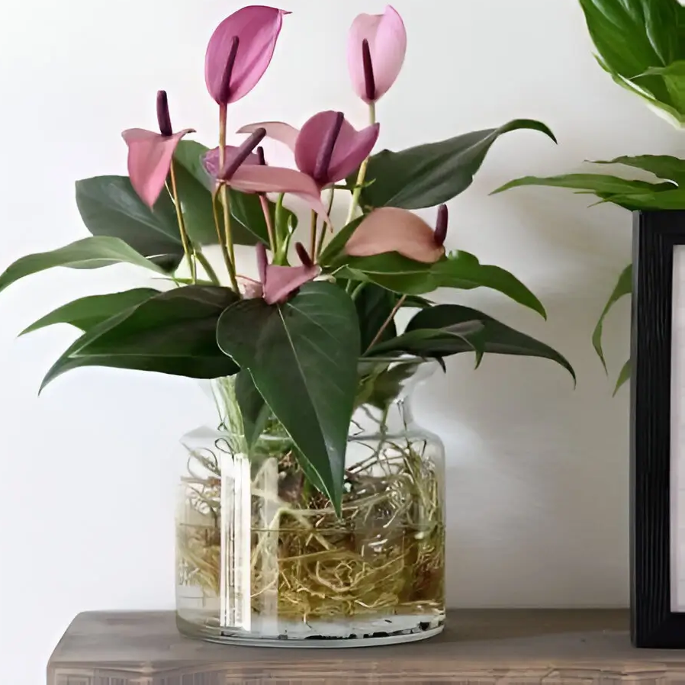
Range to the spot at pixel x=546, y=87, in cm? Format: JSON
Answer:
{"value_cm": 103.8}
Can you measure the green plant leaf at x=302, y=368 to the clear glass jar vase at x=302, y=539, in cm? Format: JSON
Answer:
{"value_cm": 11.1}
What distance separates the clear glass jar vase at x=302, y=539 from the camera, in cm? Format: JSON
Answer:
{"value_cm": 84.6}
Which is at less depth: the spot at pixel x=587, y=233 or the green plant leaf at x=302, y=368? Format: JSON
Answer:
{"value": "green plant leaf at x=302, y=368"}
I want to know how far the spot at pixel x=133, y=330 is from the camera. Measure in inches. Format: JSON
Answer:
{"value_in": 31.6}
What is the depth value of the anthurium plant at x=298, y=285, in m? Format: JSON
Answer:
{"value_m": 0.821}
